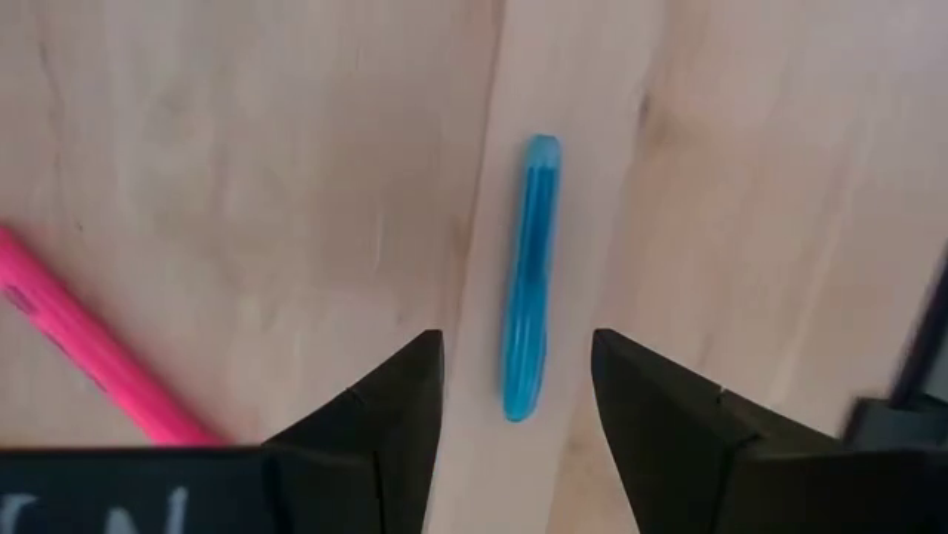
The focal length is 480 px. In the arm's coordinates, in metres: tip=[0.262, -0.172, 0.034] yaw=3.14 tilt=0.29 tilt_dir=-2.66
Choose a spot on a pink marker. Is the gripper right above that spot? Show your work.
Pink marker: at (34, 291)
Spot straight below the gripper: (477, 306)
Gap right in the image ≈ -0.111 m
Gap up in the image ≈ 0.014 m
Image right, in the arm's axes = (cos(yaw), sin(yaw)) = (cos(3.14), sin(3.14)) = (-1.000, 0.002)
Image up, in the arm's axes = (-sin(yaw), cos(yaw)) = (-0.002, -1.000)
Move = gap right · image right + gap up · image up = -0.111 · (-1.000, 0.002) + 0.014 · (-0.002, -1.000) = (0.111, -0.014) m
Target = tip + move = (0.262, -0.172) + (0.111, -0.014) = (0.373, -0.186) m
Distance to move = √(0.111² + (-0.014)²) = 0.112 m
Lined up (within 0.02 m)? 0.112 ≥ 0.02, so no
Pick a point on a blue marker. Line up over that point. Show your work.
Blue marker: at (525, 319)
Spot straight below the gripper: (477, 306)
Gap right in the image ≈ 0.014 m
Gap up in the image ≈ -0.004 m
Image right, in the arm's axes = (cos(yaw), sin(yaw)) = (cos(3.14), sin(3.14)) = (-1.000, 0.002)
Image up, in the arm's axes = (-sin(yaw), cos(yaw)) = (-0.002, -1.000)
Move = gap right · image right + gap up · image up = 0.014 · (-1.000, 0.002) + (-0.004) · (-0.002, -1.000) = (-0.014, 0.004) m
Target = tip + move = (0.262, -0.172) + (-0.014, 0.004) = (0.248, -0.168) m
Distance to move = √((-0.014)² + 0.004²) = 0.015 m
Lined up to begin with (within 0.02 m)? 0.015 < 0.02, so yes
